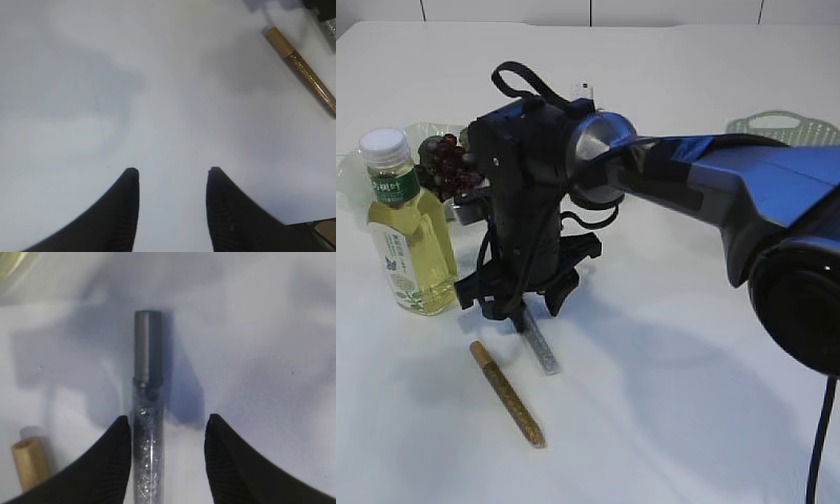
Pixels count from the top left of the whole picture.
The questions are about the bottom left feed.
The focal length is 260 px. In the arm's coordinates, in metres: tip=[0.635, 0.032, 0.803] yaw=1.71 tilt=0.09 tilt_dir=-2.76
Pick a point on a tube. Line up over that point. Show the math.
Tube: pixel (148, 384)
Spot straight below the gripper: (166, 418)
Gap right in the picture ≈ -0.008 m
Gap up in the picture ≈ 0.020 m
Picture right, in the arm's axes = (cos(yaw), sin(yaw)) = (cos(1.71), sin(1.71)) = (-0.139, 0.990)
Picture up, in the arm's axes = (-sin(yaw), cos(yaw)) = (-0.990, -0.139)
Move = gap right · picture right + gap up · picture up = -0.008 · (-0.139, 0.990) + 0.020 · (-0.990, -0.139) = (-0.019, -0.011) m
Target = tip + move = (0.635, 0.032) + (-0.019, -0.011) = (0.616, 0.021) m
Length of the move = √((-0.019)² + (-0.011)²) = 0.022 m
Already lined up (within 0.02 m)? 0.022 ≥ 0.02, so no
